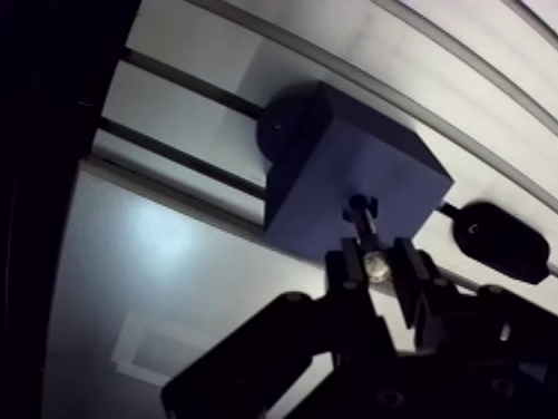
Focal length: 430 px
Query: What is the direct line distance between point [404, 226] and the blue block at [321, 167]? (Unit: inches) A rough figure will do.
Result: Best guess: 2 in.
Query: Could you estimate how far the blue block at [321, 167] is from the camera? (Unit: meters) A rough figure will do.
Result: 0.21 m.
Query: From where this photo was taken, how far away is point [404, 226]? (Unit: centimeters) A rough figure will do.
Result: Roughly 22 cm.
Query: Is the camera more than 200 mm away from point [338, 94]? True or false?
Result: true
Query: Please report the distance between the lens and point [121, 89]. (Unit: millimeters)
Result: Approximately 252 mm.
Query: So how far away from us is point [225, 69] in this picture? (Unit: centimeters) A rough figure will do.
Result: Its depth is about 25 cm.
